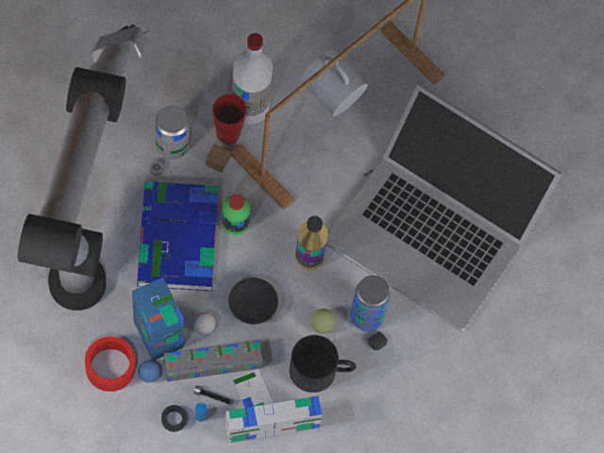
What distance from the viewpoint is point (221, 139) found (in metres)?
4.44

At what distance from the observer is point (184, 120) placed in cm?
433.6

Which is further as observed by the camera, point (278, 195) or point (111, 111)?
point (278, 195)

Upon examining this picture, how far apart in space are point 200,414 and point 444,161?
700 mm

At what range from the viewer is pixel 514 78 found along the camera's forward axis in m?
4.54

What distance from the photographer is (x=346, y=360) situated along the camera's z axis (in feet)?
13.87

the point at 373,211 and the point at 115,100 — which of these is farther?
the point at 373,211

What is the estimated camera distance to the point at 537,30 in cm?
458.9

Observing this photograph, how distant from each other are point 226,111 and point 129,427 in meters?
0.67

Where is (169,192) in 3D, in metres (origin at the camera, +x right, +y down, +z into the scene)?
(-0.261, -0.066, 4.381)

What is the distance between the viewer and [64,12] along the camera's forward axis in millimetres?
4546

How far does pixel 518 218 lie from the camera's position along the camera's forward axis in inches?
171.74

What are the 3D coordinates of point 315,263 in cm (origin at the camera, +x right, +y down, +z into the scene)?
(2.7, 7.3, 433.5)

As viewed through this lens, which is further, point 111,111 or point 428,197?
point 428,197

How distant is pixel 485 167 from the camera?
433.7 cm

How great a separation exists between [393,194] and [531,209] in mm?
282

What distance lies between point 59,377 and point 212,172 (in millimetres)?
521
